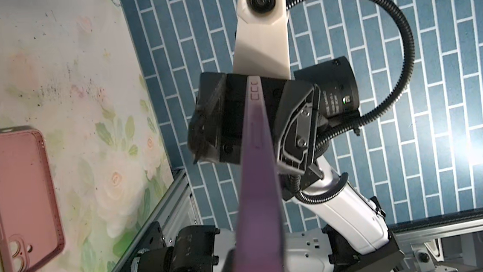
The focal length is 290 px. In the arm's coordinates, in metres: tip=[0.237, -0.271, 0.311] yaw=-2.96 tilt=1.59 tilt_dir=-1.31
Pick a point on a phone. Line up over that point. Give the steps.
Phone: at (12, 149)
Going straight down, the gripper lands: left of the picture
Gap right in the picture ≈ 0.017 m
Gap up in the picture ≈ 0.223 m
Picture right, in the arm's axes = (cos(yaw), sin(yaw)) = (cos(-2.96), sin(-2.96)) = (-0.984, -0.181)
Picture up, in the arm's axes = (-sin(yaw), cos(yaw)) = (0.181, -0.984)
Move = gap right × picture right + gap up × picture up = 0.017 × (-0.984, -0.181) + 0.223 × (0.181, -0.984) = (0.024, -0.223) m
Goal = tip + move = (0.237, -0.271) + (0.024, -0.223) = (0.261, -0.494) m
Distance to move = √(0.024² + (-0.223)²) = 0.224 m
Lined up already (within 0.02 m)? 0.224 ≥ 0.02, so no
